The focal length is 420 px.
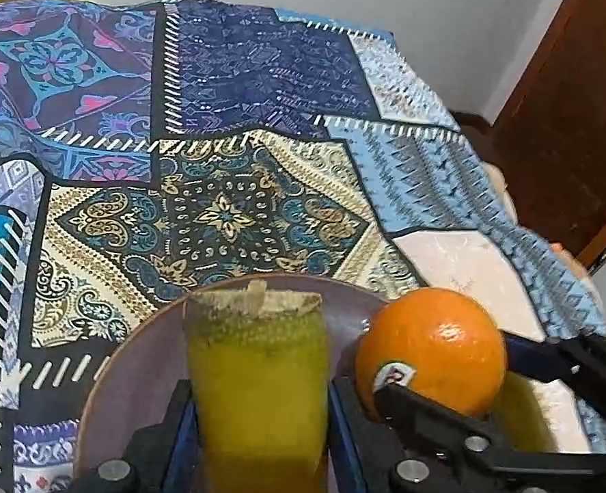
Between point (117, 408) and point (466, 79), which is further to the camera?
point (466, 79)

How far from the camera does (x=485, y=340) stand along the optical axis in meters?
0.16

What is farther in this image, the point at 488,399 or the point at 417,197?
the point at 417,197

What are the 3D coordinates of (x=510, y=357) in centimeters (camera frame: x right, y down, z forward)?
(10.1, 5.1, 18.0)

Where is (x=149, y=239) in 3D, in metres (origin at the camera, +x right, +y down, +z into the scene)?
(-0.091, -0.005, 0.238)

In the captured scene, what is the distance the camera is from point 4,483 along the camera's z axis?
0.11 m

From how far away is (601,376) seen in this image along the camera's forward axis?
142 mm

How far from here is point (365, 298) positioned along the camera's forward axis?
22.2cm

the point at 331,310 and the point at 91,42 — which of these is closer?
the point at 331,310

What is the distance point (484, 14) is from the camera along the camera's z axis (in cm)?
151.8

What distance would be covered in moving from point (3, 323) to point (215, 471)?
0.13 metres

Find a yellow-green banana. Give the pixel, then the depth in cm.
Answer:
(258, 432), 9.1 cm

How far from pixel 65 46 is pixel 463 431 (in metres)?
0.41

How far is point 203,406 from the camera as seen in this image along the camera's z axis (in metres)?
0.09

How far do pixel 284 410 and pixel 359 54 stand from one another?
0.44 m

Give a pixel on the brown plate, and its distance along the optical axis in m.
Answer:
[128, 391], 0.152 m

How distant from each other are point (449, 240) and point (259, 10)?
1.096 ft

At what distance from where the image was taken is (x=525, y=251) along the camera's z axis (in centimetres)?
32.7

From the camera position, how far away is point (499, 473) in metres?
0.10
